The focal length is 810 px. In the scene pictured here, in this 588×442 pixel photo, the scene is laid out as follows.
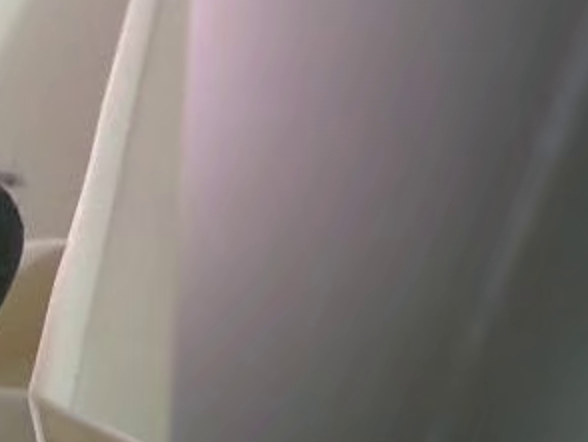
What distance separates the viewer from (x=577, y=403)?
67mm

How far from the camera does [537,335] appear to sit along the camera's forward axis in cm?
6.5

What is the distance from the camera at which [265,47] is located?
2.98 inches

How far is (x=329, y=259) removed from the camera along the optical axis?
0.073m

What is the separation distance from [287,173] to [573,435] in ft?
0.101

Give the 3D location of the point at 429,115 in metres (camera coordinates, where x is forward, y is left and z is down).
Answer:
(0.062, -0.010, -0.008)

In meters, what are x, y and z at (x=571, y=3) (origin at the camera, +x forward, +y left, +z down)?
(0.055, -0.018, -0.014)

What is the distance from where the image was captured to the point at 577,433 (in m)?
0.069

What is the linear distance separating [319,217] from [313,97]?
11 mm

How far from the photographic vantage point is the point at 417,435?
0.241 ft

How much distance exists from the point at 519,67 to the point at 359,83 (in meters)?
0.013

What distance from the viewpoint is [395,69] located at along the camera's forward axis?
0.208 feet

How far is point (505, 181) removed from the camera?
0.061 meters

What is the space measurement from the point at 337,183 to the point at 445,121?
0.012 metres

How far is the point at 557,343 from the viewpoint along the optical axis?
65 mm

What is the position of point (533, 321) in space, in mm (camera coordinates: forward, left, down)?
(65, -17, 7)
